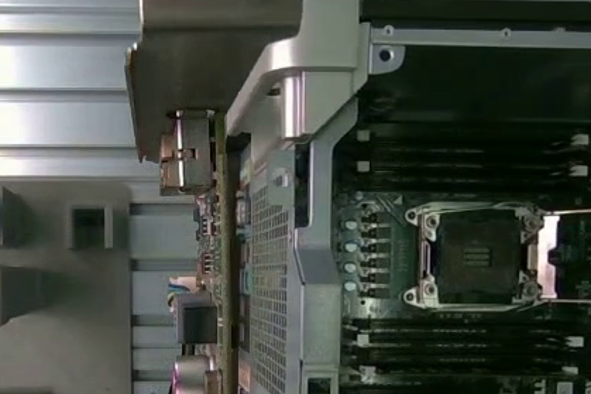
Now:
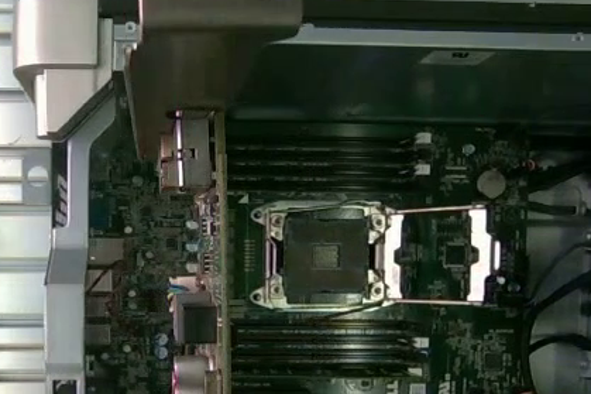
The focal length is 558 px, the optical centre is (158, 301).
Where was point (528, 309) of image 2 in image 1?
out of view
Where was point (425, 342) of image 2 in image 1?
[579, 341]
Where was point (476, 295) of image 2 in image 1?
out of view
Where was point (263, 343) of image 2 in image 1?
[414, 342]
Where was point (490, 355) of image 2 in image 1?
out of view
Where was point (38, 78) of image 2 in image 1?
[290, 80]
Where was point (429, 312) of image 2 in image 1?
[577, 312]
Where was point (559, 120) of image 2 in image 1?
out of view
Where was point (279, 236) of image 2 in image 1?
[433, 237]
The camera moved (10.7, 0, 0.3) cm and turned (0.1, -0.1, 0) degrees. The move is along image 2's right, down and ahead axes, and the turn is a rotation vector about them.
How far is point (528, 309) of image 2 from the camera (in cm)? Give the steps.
In image 1: out of view, so can't triangulate
Estimated depth ≈ 38.2 cm
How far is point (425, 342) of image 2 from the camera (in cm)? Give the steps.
In image 1: (579, 341)
Lens distortion: too large to triangulate
Estimated depth ≈ 36.6 cm
